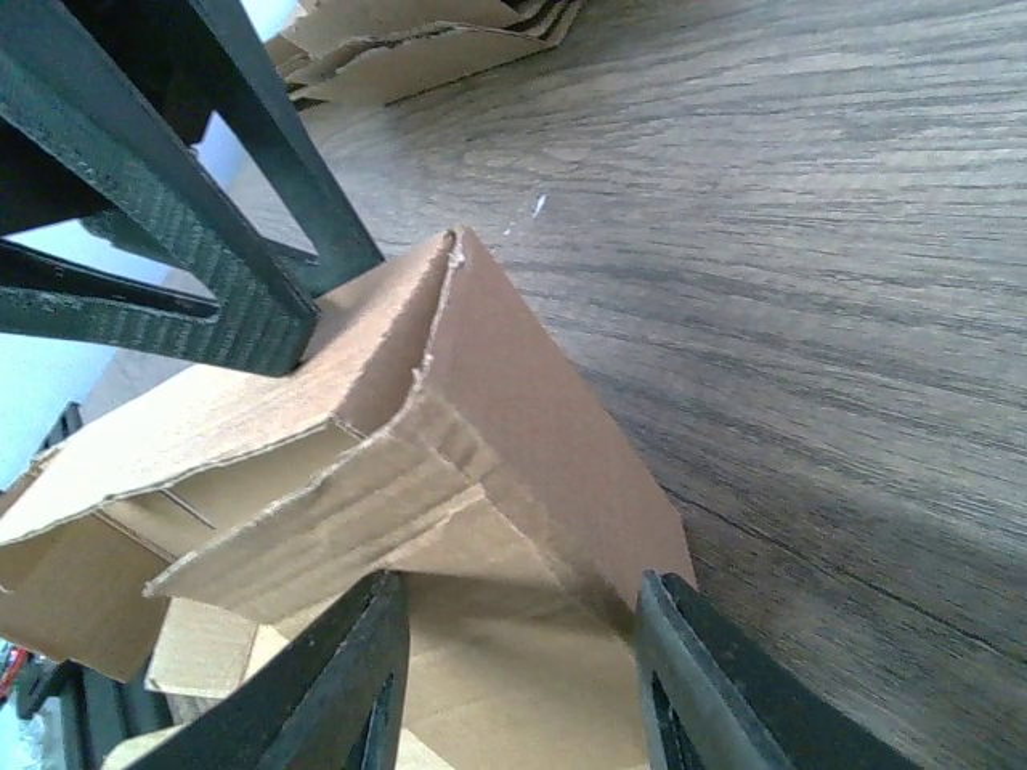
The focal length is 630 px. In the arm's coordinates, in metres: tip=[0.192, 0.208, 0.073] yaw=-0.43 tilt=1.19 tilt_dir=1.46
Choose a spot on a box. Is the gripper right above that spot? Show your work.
Box: at (514, 401)
Going straight down, the gripper lands at: (520, 610)
Offset right in the image ≈ 0.010 m
Offset up in the image ≈ 0.026 m
Image right, in the arm's axes = (cos(yaw), sin(yaw)) = (cos(-0.43), sin(-0.43)) = (0.909, -0.417)
Image up, in the arm's axes = (-sin(yaw), cos(yaw)) = (0.417, 0.909)
Move = offset right × image right + offset up × image up = 0.010 × (0.909, -0.417) + 0.026 × (0.417, 0.909) = (0.020, 0.019) m
Target = tip + move = (0.192, 0.208) + (0.020, 0.019) = (0.212, 0.227) m
Distance to move = √(0.020² + 0.019²) = 0.028 m
Lined up (within 0.02 m)? 0.028 ≥ 0.02, so no
